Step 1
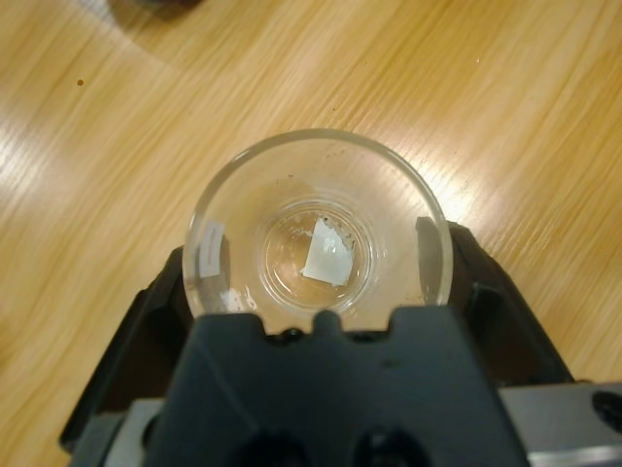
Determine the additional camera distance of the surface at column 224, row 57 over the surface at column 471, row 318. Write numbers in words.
three inches
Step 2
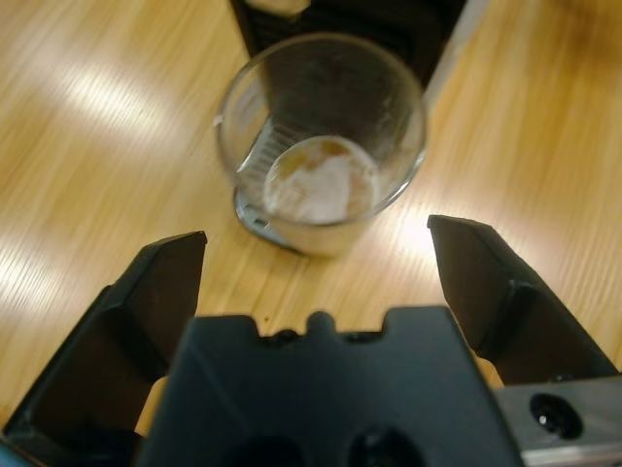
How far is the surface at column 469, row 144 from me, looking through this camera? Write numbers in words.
eight inches
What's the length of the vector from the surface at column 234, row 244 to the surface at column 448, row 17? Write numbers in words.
seven inches
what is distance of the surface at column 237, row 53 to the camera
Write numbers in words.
nine inches
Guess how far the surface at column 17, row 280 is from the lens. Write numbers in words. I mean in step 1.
six inches
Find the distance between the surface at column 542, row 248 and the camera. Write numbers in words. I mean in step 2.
eight inches
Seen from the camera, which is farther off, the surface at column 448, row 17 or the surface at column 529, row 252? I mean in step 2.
the surface at column 529, row 252
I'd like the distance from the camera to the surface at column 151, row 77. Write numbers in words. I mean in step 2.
nine inches
